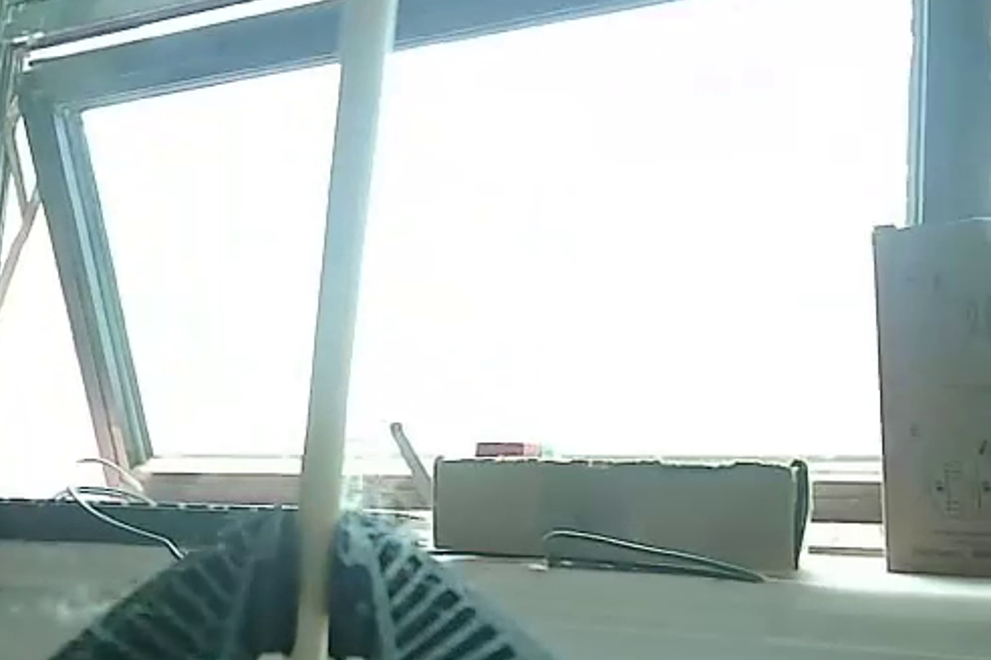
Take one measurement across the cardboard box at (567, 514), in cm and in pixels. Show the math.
Physical size ≈ 19.1 cm
Edge pixels: (436, 513), (806, 518)
Size in the image = √((806 − 436)² + (518 − 513)²) = 370 px
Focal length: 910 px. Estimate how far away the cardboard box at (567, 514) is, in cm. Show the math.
Depth = focal length × physical size ÷ size in the image = 910 × 19.1 ÷ 370 = 47.0 cm
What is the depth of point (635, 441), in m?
0.72
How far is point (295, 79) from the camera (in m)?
0.81
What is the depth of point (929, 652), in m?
0.42
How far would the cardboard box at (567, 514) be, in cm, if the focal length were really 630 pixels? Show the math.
Depth = focal length × physical size ÷ size in the image = 630 × 19.1 ÷ 370 = 32.5 cm
